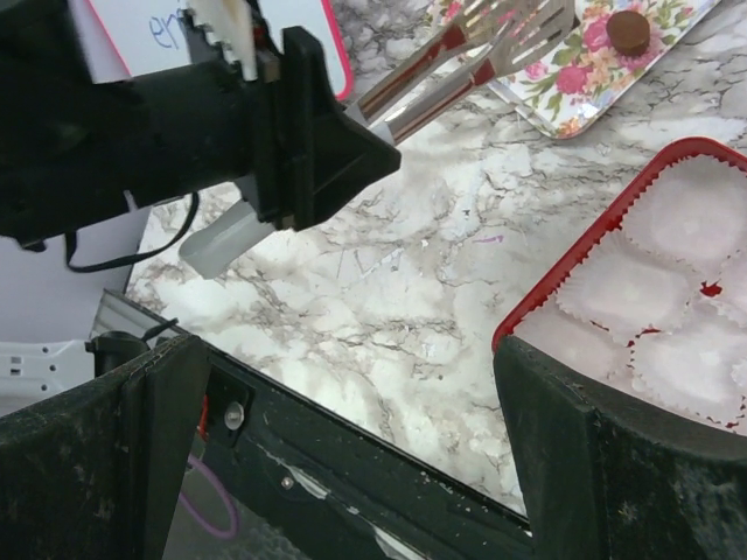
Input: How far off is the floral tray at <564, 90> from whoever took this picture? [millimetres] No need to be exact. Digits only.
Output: 398
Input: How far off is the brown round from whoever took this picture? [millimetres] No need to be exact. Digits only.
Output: 363
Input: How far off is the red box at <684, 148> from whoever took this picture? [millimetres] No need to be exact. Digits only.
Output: 302
